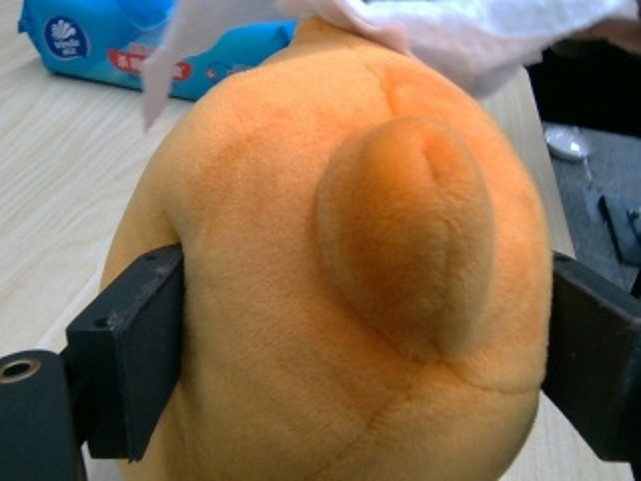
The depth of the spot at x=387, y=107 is 2.9 in.
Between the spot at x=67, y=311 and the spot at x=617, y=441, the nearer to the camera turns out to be the spot at x=617, y=441.
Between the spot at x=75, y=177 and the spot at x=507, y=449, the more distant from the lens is the spot at x=75, y=177.
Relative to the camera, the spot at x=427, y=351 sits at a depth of 2.5 in.
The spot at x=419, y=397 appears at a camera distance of 2.5 in.
